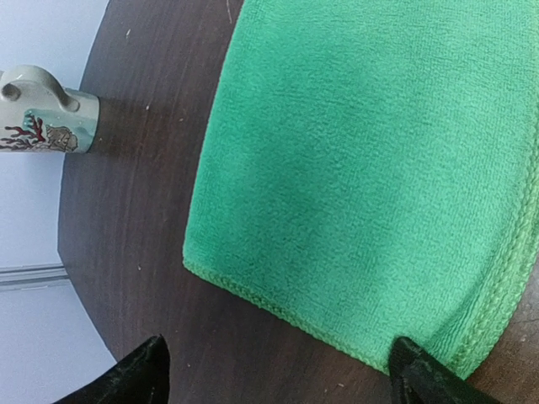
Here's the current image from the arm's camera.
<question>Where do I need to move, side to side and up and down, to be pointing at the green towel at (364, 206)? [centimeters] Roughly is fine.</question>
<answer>right: 3 centimetres, up: 5 centimetres</answer>
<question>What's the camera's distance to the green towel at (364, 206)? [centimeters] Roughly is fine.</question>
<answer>roughly 10 centimetres</answer>
